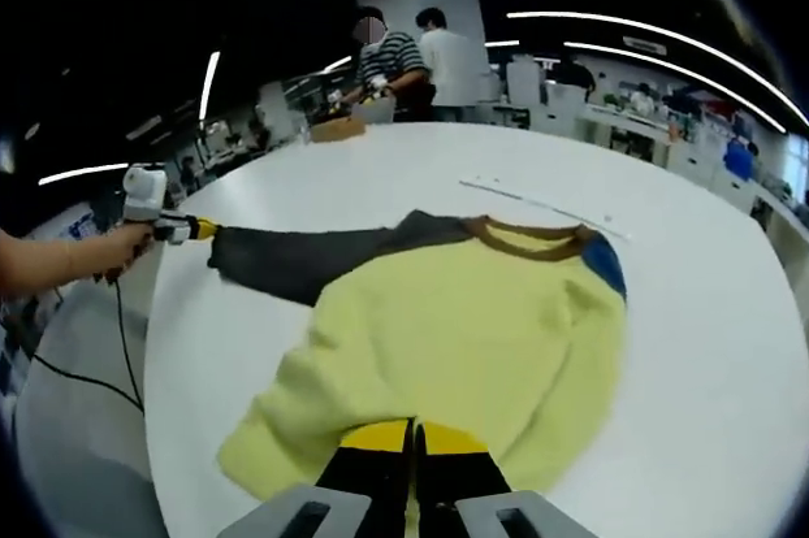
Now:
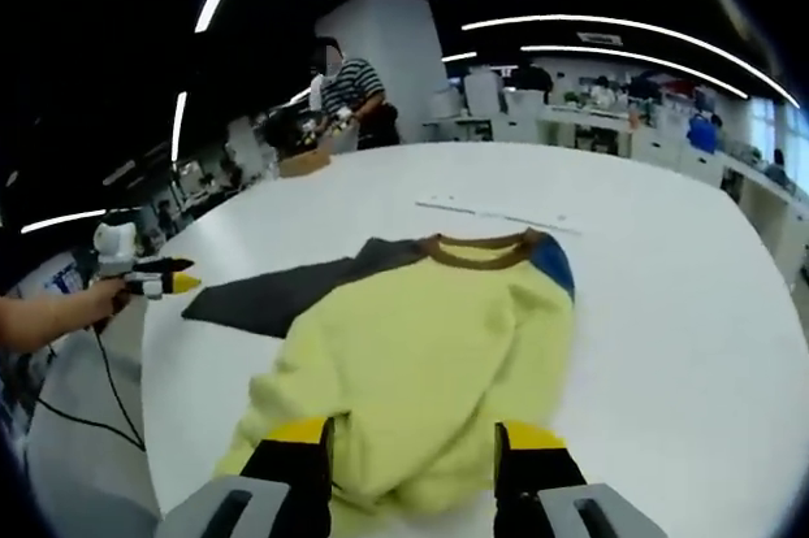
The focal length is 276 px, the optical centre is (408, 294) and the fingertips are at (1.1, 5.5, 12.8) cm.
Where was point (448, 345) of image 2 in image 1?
[501, 337]
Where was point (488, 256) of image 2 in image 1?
[539, 246]
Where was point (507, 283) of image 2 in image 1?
[561, 278]
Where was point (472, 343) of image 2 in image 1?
[525, 339]
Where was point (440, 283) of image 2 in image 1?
[488, 268]
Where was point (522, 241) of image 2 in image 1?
[574, 235]
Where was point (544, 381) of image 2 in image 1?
[599, 390]
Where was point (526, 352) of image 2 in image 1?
[579, 355]
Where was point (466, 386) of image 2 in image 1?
[520, 386]
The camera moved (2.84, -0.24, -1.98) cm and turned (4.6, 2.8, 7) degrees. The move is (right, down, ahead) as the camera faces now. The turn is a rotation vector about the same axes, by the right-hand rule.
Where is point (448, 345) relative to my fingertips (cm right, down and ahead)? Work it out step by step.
Same point in image 1: (501, 337)
Lens distortion: too large to triangulate
Depth by eye ~ 19.1 cm
Right of the camera = (x - centre x) * depth / focal length = (448 - 408) * 19.1 / 276 = 2.8 cm
Down from the camera = (y - centre y) * depth / focal length = (345 - 294) * 19.1 / 276 = 3.5 cm
From the fingertips = (right, down, depth) - fingertips = (2.8, 3.5, 19.1) - (1.1, 5.5, 12.8) = (1.7, -2.0, 6.3) cm
Is that point where the fingertips would close? no
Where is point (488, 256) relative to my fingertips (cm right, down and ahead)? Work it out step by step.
Same point in image 1: (539, 246)
Lens distortion: too large to triangulate
Depth by eye ~ 29.4 cm
Right of the camera ~ 8.8 cm
Down from the camera ~ -4.2 cm
From the fingertips = (right, down, depth) - fingertips = (8.8, -4.2, 29.4) - (1.1, 5.5, 12.8) = (7.7, -9.7, 16.6) cm
Is that point where the fingertips would close? no
